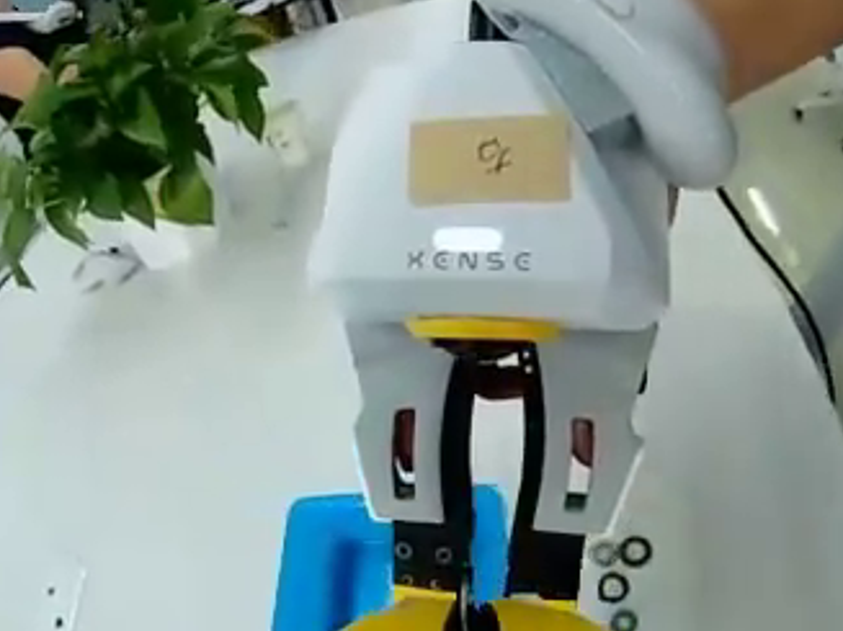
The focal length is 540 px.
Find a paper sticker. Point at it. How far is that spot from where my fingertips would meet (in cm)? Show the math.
Where the fingertips would meet: at (482, 608), depth: about 11.6 cm
Paper sticker: at (465, 158), depth: about 8.0 cm
Ahead = object depth - fingertip depth = 8.0 - 11.6 = -3.6 cm
Right of the fingertips: about -0.4 cm
Down from the fingertips: about -8.9 cm
Straight-line distance = sqrt(ahead^2 + right^2 + down^2) = sqrt((-3.6)^2 + (-0.4)^2 + (-8.9)^2) = 9.6 cm
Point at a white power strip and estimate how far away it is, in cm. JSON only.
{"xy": [63, 585], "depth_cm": 32.8}
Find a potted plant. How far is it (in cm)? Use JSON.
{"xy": [122, 145], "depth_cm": 42.6}
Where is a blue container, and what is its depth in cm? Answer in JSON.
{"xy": [339, 552], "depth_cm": 31.3}
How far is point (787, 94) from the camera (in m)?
2.072
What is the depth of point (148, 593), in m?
0.318
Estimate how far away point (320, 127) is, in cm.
78.8
